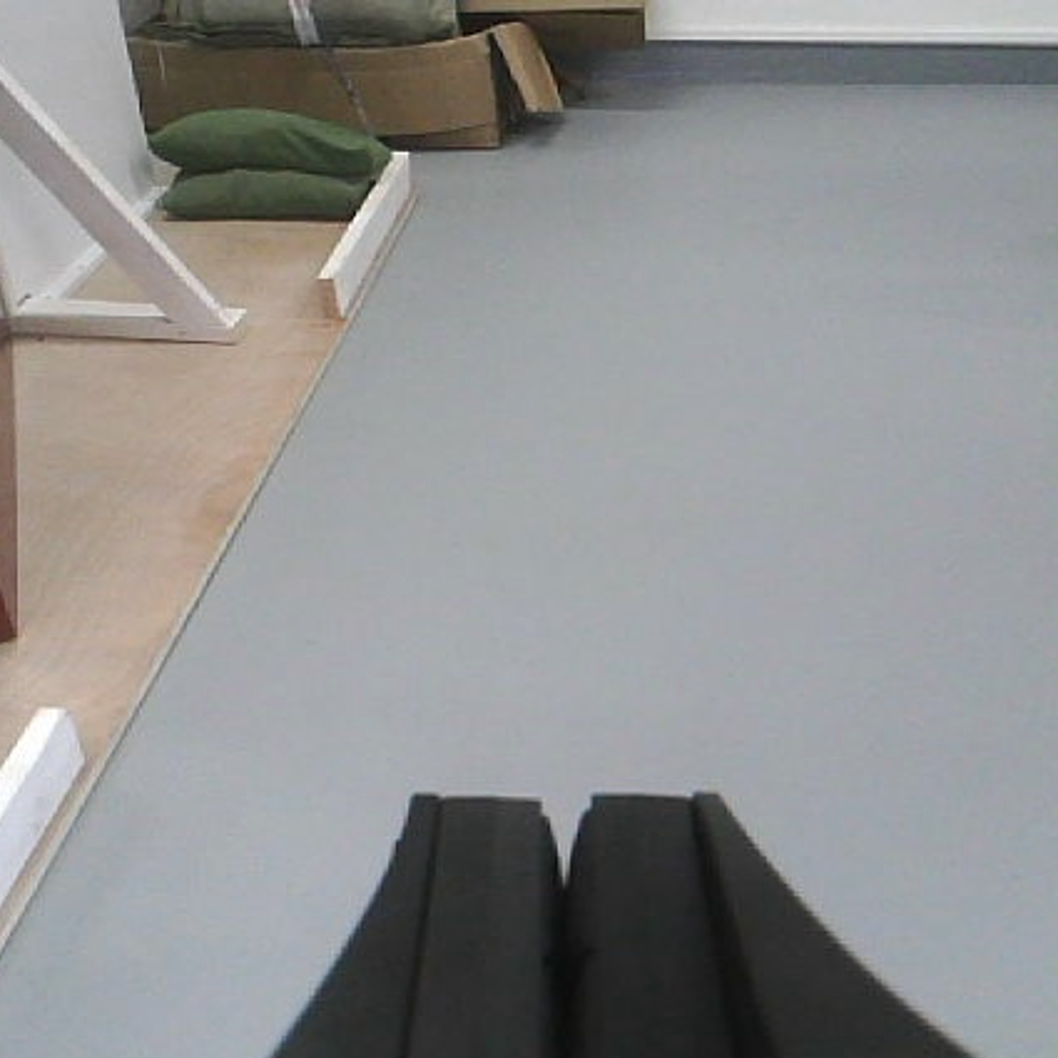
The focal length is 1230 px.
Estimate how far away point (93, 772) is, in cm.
131.3
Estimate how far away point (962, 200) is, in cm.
262.0
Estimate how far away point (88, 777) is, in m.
1.310
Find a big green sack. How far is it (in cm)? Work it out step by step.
Location: (225, 138)
Opposite edges: (150, 138), (384, 145)
Size in the image = √((384 − 150)² + (145 − 138)²) = 234 px
Real size ≈ 47.2 cm
Distance from the camera = focal length × real size / size in the image = 1230 × 47.2 / 234 = 248.1 cm
